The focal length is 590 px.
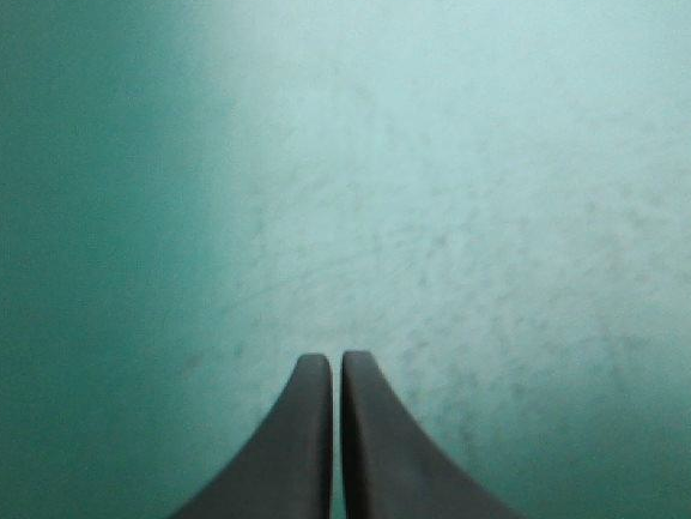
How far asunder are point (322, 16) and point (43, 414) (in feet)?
0.70

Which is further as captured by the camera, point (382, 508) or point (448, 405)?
point (448, 405)

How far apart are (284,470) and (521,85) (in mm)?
266

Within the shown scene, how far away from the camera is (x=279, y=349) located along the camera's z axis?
8.92 inches

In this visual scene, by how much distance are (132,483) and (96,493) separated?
11 millimetres

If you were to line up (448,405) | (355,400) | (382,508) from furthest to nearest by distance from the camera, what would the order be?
(448,405), (355,400), (382,508)

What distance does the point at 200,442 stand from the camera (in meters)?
0.21

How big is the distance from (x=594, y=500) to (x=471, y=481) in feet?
0.59

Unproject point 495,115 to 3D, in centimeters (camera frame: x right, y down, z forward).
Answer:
(7.3, -7.0, 28.8)

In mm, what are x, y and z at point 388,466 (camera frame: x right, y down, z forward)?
(6, 27, 78)

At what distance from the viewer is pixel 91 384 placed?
210 mm

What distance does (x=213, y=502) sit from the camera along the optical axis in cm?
6.9

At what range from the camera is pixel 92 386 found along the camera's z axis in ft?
0.69

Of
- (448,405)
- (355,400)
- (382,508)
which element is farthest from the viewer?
(448,405)

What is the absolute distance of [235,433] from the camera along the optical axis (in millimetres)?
213

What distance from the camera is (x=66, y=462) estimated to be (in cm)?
20.0

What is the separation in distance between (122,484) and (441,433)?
113mm

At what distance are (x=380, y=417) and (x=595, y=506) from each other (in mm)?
173

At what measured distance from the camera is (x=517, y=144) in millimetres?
284

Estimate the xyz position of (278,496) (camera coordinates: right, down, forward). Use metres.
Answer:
(-0.008, 0.028, 0.070)

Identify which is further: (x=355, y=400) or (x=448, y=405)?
(x=448, y=405)

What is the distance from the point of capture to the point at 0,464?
0.642 feet
